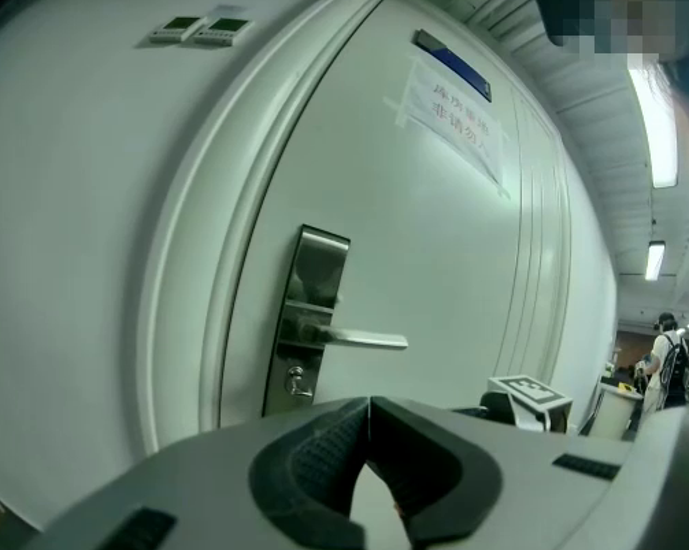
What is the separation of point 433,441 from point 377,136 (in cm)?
38.5

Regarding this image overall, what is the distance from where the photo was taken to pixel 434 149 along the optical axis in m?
0.346

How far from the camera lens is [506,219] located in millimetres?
411

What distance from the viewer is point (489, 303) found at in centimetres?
38.2

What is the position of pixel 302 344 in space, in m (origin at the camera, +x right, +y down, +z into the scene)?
(-0.055, 0.087, 0.253)

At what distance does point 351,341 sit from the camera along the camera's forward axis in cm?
22.0

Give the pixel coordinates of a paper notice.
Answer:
(451, 110)

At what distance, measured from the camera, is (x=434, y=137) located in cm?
34.7

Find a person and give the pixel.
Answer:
(667, 367)

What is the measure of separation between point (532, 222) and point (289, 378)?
28.17 inches

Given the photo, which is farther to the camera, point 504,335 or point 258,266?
point 504,335

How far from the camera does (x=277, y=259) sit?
0.258m

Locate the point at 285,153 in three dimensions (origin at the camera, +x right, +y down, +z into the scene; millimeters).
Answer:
(-82, -166, 265)

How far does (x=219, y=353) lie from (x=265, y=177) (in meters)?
0.232

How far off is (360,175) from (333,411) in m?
0.302

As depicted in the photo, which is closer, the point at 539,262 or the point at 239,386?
the point at 239,386

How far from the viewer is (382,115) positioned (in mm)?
315

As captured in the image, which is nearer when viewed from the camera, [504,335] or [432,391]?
[432,391]

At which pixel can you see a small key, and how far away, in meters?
(293,383), 0.247 meters

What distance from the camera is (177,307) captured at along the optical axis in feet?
0.682
